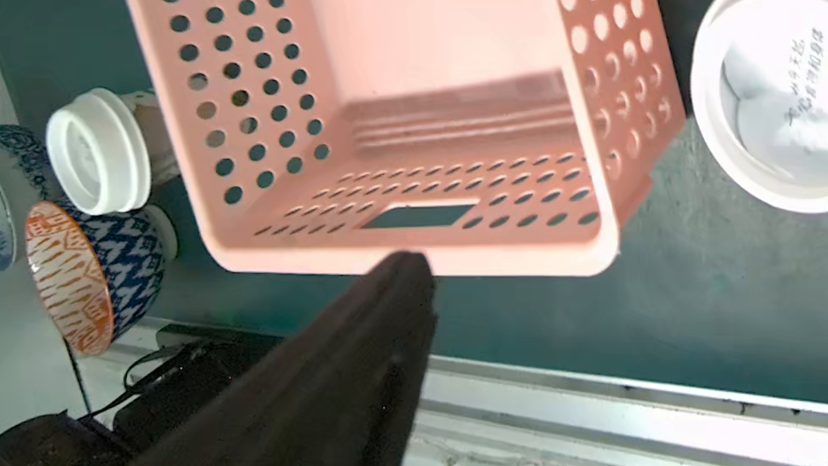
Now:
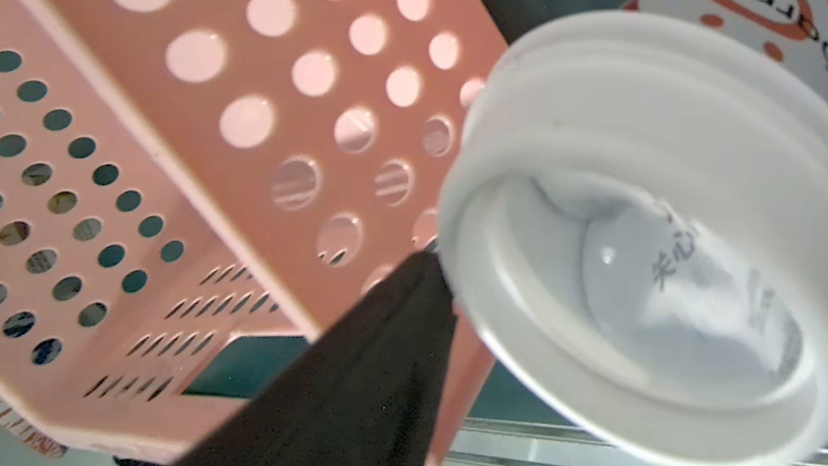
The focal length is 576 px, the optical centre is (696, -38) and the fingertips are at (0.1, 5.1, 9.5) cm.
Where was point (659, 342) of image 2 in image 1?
[783, 154]
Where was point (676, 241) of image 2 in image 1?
[799, 102]
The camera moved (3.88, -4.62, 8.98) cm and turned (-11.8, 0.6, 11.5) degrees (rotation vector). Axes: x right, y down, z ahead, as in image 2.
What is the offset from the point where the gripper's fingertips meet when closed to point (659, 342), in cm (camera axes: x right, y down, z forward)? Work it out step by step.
Same point in image 1: (783, 154)
Lens distortion: small
With the camera's turn undone = (783, 154) rotated by (11.8, -0.6, -11.5) degrees = (797, 10)
Disparity in y = 10 - 342 = -332 px
Pixels from centre = 10 - (-38) = 48 px
Depth = (focal length × move down - pixels from centre × move ahead) / disparity = (576 × (-4.62) - 48 × 8.98) / (-332) = (-2661.12 - 431.04) / (-332) = -3092.16 / (-332) = 9.3 cm
Right of the camera ≈ -0.6 cm
Down from the camera ≈ 5.7 cm
From the fingertips = (right, down, depth) - fingertips = (-0.6, 5.7, 9.3) - (0.1, 5.1, 9.5) = (-0.7, 0.6, -0.2) cm
If I closed now, would that point be between the fingertips? yes
